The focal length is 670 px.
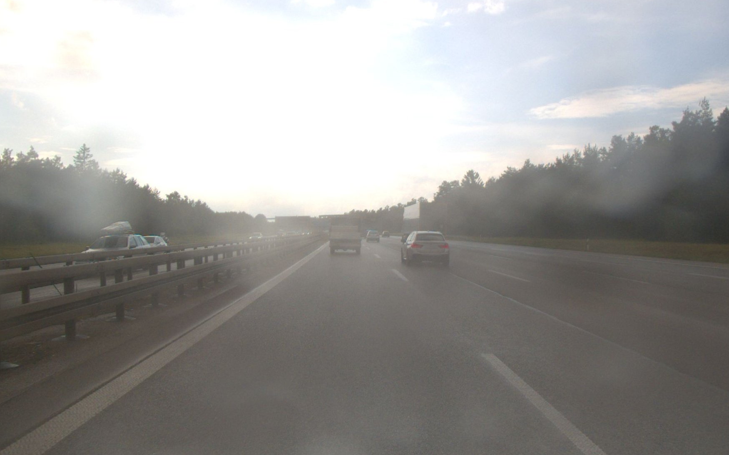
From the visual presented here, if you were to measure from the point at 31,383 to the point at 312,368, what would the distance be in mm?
2861

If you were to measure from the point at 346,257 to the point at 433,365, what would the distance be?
1319 inches

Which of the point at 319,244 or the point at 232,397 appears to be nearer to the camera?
the point at 232,397

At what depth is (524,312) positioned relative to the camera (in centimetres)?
1282

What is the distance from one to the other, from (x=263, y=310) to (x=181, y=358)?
4.99 meters

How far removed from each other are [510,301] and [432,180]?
4636 centimetres

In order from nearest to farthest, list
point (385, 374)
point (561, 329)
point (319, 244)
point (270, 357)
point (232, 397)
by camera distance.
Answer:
point (232, 397), point (385, 374), point (270, 357), point (561, 329), point (319, 244)

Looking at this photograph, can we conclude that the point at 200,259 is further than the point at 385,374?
Yes

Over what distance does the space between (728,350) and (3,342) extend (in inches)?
339

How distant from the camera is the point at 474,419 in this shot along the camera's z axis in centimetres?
565

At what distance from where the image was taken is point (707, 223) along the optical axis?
6284cm

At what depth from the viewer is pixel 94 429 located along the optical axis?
5.45m

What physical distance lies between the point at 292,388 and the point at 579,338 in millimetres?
4810

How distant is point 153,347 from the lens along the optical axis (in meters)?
8.89

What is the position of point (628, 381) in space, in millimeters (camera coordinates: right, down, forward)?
(2725, 1523, 6941)

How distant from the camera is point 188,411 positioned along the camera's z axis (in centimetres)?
577

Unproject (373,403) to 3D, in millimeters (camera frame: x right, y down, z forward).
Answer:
(78, 1508, 6046)

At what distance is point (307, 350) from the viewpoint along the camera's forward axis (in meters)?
8.65

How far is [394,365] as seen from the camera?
771 cm

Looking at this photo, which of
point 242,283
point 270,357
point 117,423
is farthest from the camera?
point 242,283

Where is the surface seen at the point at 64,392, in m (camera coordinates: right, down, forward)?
(-2.86, 1.50, 6.42)

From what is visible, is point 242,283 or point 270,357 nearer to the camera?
point 270,357

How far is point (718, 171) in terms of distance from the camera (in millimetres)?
60480
